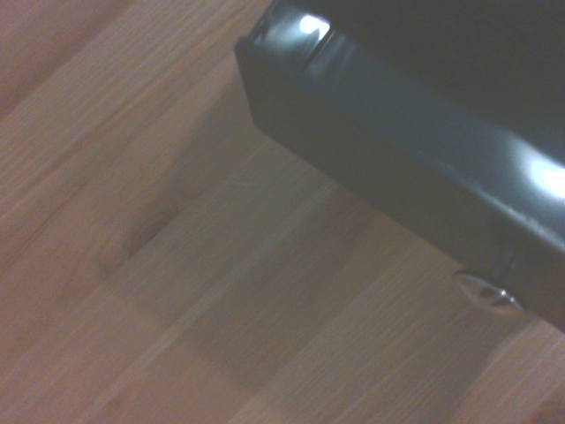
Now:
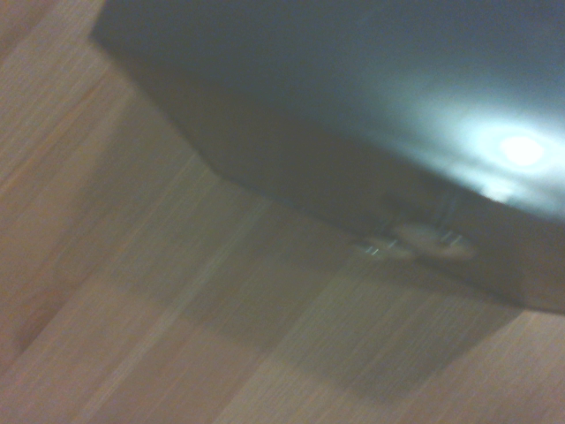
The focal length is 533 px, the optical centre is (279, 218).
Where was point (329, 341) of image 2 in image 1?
[427, 281]
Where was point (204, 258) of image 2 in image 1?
[310, 189]
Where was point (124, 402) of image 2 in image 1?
[221, 316]
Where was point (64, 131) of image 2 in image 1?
[191, 59]
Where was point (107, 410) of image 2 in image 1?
[203, 322]
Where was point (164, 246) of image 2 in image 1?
[274, 173]
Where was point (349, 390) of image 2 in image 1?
[443, 331]
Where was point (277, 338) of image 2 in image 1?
[375, 272]
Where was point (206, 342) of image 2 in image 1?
[305, 268]
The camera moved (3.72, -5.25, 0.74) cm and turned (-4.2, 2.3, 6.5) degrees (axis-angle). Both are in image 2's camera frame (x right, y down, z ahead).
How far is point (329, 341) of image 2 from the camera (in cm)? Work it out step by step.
Same point in image 1: (427, 281)
Lens distortion: small
Corrected for the turn = (427, 281) rotated by (4.2, -2.3, -6.5) degrees = (407, 226)
Disparity in y = 226 − 341 = -115 px
Pixels from centre = 226 − 218 = 8 px
Depth = (focal length × move down − pixels from centre × move ahead) ÷ disparity = (533 × (-5.25) − 8 × 0.74) ÷ (-115) = (-2798.25 − 5.92) ÷ (-115) = -2804.17 ÷ (-115) = 24.4 cm
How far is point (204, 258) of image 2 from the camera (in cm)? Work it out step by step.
Same point in image 1: (310, 189)
Lens distortion: small
Corrected for the turn = (310, 189) rotated by (4.2, -2.3, -6.5) degrees = (283, 148)
Disparity in y = 148 − 258 = -110 px
Pixels from centre = 148 − 218 = -70 px
Depth = (focal length × move down − pixels from centre × move ahead) ÷ disparity = (533 × (-5.25) − (-70) × 0.74) ÷ (-110) = (-2798.25 − (-51.8)) ÷ (-110) = -2746.45 ÷ (-110) = 25.0 cm
